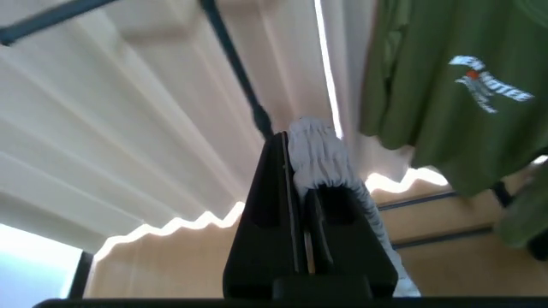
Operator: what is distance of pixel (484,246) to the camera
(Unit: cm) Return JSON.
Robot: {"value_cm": 103.9}
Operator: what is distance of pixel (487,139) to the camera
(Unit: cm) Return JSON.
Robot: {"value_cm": 65.9}
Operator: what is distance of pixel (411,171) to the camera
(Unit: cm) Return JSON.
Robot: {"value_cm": 119.1}
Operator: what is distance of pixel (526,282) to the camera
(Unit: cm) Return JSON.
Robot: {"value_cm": 94.7}
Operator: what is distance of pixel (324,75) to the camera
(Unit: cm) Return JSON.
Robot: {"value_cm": 76.8}
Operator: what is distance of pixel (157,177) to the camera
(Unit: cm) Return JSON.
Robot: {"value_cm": 107.6}
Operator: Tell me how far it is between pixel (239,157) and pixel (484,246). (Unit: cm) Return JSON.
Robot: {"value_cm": 99.4}
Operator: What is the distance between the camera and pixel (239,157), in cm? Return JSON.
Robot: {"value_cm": 106.4}
